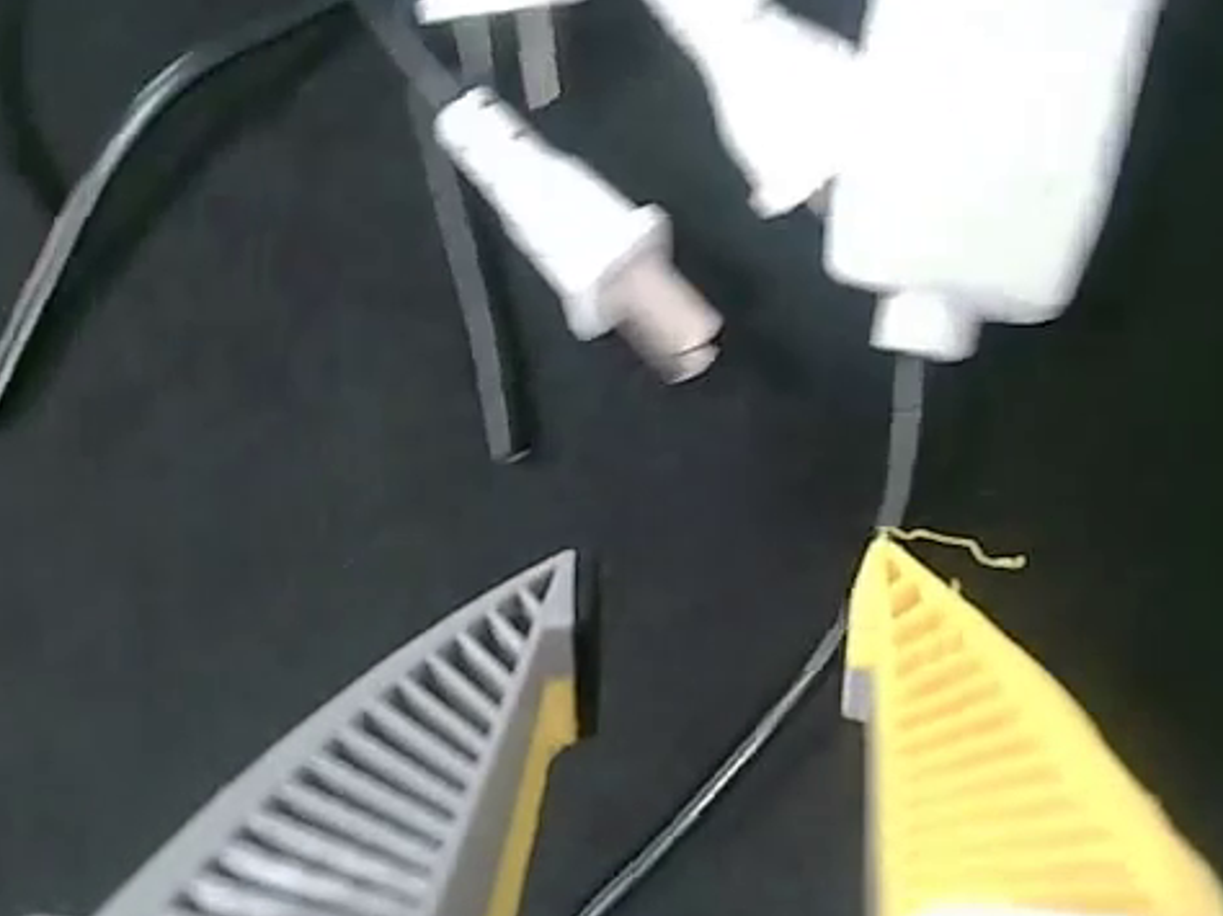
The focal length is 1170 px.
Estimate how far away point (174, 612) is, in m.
0.189
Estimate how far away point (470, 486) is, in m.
0.182
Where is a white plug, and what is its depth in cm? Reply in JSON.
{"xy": [772, 68], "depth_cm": 16.1}
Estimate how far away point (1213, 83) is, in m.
0.167
